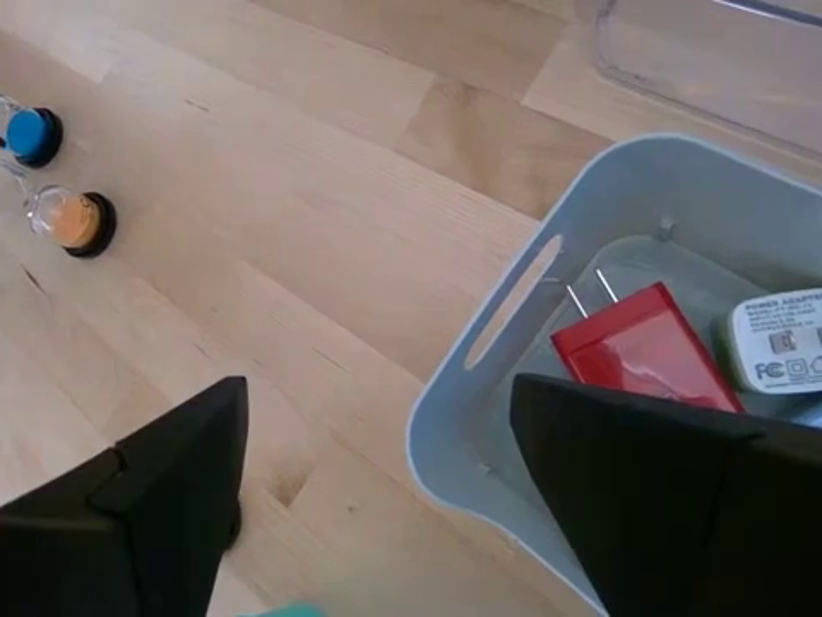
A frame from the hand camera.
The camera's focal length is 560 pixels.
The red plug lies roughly 141 mm from the fingertips.
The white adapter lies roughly 155 mm from the fingertips.
